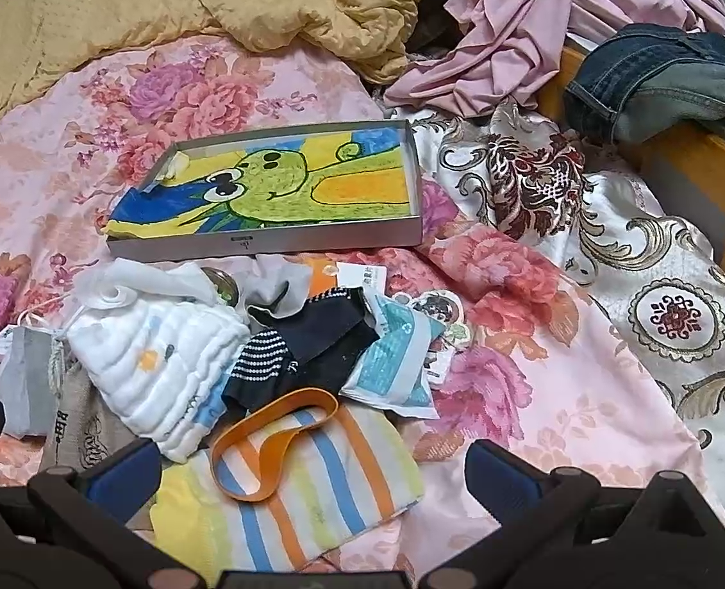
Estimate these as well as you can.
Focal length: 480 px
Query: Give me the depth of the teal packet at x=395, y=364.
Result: around 0.325 m
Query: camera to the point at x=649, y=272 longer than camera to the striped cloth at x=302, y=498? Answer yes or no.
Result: yes
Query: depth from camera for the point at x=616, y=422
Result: around 0.321 m
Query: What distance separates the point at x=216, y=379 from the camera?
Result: around 0.314 m
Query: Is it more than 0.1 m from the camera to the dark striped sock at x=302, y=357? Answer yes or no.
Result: yes
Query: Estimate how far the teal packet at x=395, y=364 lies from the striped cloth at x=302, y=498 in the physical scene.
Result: around 0.111 m
